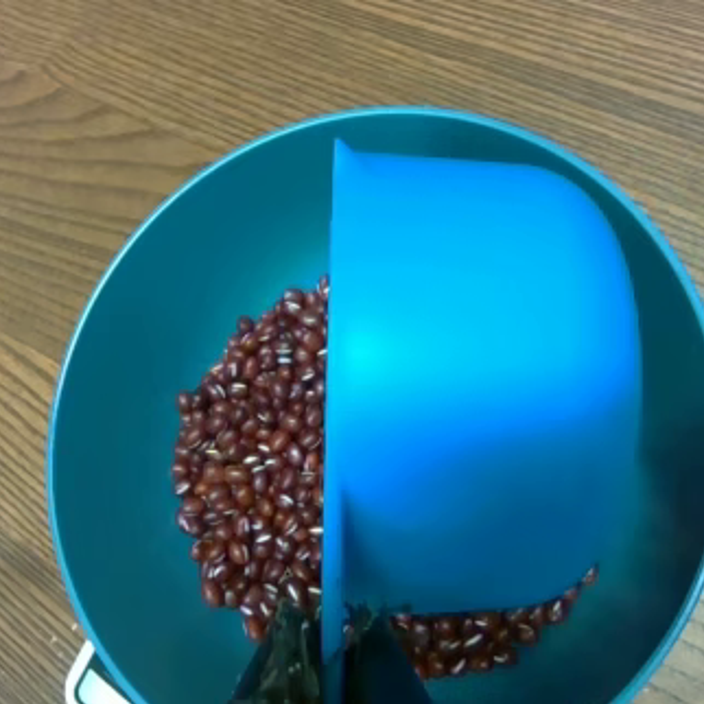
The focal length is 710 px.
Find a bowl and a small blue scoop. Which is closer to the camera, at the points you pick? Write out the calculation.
Bowl: pixel (230, 243), depth: about 21.7 cm
Small blue scoop: pixel (482, 368), depth: about 9.0 cm
Depths: 9.0 < 21.7
Closer to the camera: small blue scoop
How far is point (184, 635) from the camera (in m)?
0.198
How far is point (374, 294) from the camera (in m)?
0.090
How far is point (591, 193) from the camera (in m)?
0.169
